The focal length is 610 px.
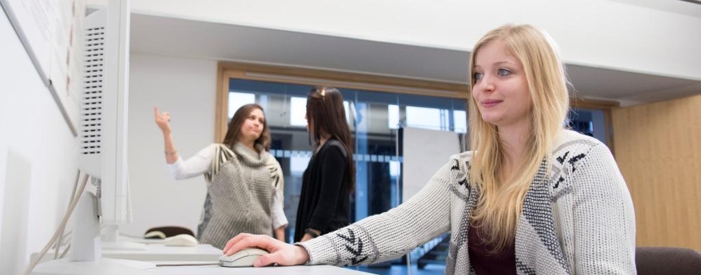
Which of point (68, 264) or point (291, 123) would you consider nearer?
point (68, 264)

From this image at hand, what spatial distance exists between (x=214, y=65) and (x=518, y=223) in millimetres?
3576

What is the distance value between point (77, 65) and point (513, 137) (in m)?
1.92

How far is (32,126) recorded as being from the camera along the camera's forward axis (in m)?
1.41

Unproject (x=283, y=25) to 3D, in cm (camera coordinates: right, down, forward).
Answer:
(-44, -74, 405)

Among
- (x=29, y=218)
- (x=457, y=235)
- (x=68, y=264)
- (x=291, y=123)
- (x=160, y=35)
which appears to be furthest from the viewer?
(x=291, y=123)

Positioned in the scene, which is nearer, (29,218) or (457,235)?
(457,235)

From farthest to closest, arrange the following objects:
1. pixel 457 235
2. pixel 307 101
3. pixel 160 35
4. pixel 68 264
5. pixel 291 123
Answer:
pixel 291 123 > pixel 160 35 > pixel 307 101 > pixel 457 235 > pixel 68 264

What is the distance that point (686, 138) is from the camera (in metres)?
5.14

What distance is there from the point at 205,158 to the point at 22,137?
1.58 m

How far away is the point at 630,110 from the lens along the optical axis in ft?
18.1

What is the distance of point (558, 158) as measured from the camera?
1.20 m

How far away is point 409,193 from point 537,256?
357 cm

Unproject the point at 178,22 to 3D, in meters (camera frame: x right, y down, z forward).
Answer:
(-1.02, -0.68, 3.63)

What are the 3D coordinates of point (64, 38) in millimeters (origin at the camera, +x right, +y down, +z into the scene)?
(-946, -328, 2027)

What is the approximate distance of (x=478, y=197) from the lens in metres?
1.29

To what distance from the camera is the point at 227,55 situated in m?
4.33

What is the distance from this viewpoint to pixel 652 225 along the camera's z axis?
5.37 metres

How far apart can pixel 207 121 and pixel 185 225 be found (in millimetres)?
743

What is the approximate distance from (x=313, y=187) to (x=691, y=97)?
13.3ft

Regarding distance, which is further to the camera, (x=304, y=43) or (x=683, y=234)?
(x=683, y=234)

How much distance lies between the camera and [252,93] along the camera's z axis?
4582 mm

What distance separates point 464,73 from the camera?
4.76 meters
